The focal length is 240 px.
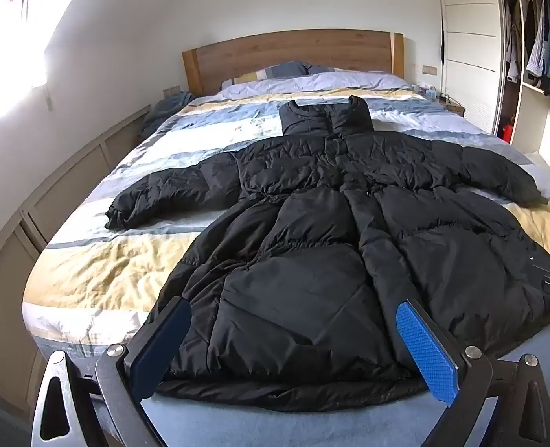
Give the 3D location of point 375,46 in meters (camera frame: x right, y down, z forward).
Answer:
(0.805, -1.505, 1.509)

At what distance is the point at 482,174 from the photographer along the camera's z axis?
16.48 inches

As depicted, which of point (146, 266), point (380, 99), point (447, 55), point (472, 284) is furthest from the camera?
point (447, 55)

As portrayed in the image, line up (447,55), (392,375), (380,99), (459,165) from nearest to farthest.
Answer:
(392,375)
(459,165)
(380,99)
(447,55)

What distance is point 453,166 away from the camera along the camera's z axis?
1.480 feet

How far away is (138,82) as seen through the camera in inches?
64.93

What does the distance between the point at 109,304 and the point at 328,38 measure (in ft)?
7.042

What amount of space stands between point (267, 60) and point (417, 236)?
1.940 m

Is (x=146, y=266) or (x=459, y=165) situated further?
(x=459, y=165)

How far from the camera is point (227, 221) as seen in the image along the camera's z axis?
380mm

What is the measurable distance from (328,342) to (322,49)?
2094mm

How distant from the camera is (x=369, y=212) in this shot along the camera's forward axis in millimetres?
331

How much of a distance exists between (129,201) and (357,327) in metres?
0.520

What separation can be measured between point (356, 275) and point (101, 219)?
0.640m

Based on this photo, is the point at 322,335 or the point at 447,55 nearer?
the point at 322,335

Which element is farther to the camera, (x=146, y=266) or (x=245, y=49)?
(x=245, y=49)

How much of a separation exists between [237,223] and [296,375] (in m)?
0.245

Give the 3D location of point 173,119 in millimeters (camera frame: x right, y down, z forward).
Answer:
(-618, -625, 1277)

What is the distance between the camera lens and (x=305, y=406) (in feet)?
0.517

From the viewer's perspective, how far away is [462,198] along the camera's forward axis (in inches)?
13.91

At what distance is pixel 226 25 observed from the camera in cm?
147.2

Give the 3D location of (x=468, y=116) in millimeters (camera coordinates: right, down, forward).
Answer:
(1651, -955, 1452)

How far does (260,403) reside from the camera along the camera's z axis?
16.0cm
